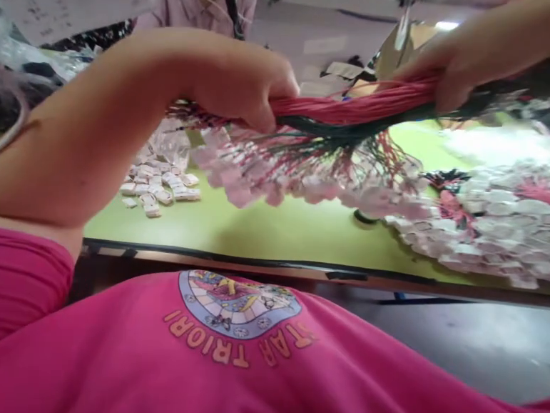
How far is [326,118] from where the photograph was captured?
24.4cm

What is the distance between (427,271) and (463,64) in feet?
1.513

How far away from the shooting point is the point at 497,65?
220 mm

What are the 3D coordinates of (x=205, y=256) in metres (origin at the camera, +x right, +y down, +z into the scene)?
(-0.124, 0.118, 0.376)

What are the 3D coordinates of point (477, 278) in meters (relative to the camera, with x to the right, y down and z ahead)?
(0.413, 0.207, 0.599)

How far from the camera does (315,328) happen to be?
19.8 centimetres

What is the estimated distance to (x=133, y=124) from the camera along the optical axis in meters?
0.147

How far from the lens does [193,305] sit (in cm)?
19.1

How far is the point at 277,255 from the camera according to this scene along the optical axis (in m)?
0.419

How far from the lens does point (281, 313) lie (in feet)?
0.624

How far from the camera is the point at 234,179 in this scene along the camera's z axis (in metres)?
0.259

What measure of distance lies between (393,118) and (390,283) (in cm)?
39.8

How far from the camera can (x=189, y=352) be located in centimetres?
15.0

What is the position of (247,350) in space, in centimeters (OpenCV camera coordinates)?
(-2.2, 15.4, 17.2)
